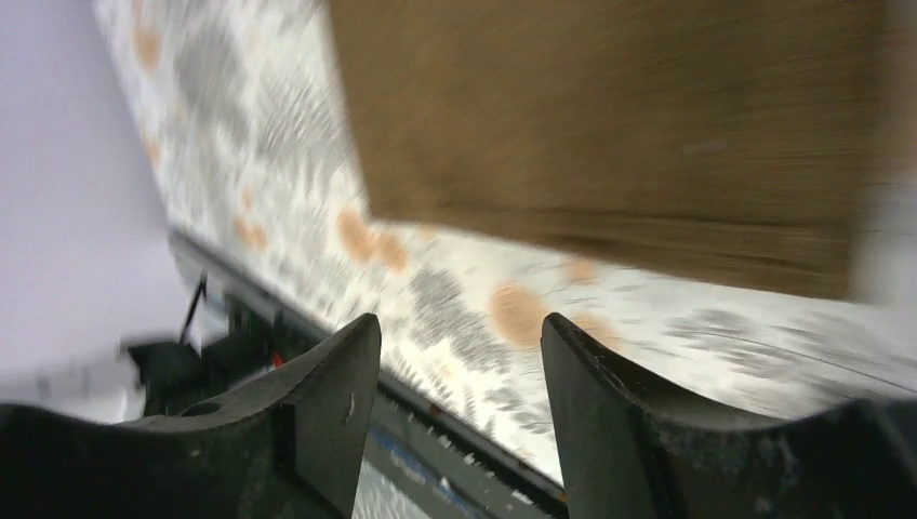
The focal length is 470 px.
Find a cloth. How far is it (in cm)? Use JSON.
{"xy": [635, 132], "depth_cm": 17.2}
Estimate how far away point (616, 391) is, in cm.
8.3
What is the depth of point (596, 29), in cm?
16.8
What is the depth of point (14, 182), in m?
0.56
